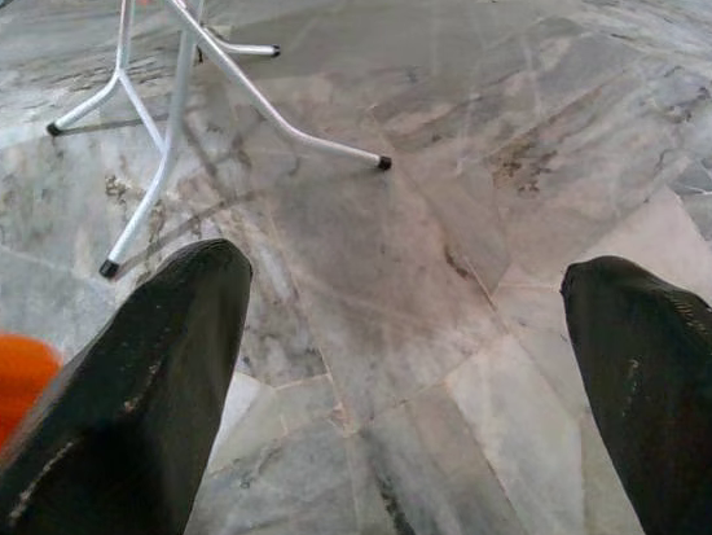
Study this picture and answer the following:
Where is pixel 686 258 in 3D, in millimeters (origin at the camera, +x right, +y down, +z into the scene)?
(624, -17, 987)

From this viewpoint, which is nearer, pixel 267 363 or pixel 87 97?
pixel 267 363

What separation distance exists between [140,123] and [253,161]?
1.062ft

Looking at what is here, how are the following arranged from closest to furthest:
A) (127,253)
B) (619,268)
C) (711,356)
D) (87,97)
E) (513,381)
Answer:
1. (711,356)
2. (619,268)
3. (513,381)
4. (127,253)
5. (87,97)

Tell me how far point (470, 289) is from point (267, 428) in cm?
42.5

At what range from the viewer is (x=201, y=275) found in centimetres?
8.0

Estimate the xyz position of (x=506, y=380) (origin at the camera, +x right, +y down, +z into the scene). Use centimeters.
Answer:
(24.3, 18.3, 85.8)

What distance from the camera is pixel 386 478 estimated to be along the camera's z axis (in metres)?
0.782

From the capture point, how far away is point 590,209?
42.03 inches

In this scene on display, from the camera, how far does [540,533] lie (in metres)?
0.728

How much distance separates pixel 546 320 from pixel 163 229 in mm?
761

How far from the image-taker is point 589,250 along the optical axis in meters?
1.003

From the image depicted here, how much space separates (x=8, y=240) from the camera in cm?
108.9

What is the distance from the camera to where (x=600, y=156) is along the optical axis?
3.820ft

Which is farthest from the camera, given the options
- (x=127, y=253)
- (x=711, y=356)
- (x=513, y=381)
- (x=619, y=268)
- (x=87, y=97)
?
(x=87, y=97)

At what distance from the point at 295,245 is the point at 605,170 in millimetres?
684

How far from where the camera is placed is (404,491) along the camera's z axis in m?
0.769

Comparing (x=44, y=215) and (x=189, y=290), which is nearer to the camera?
(x=189, y=290)

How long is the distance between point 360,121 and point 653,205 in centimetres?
66.9

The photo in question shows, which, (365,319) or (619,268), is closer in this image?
(619,268)

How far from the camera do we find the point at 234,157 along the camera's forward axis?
1223 millimetres

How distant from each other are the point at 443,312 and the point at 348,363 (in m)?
0.190

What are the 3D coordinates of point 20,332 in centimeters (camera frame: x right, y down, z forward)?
(-59.2, 11.4, 95.4)
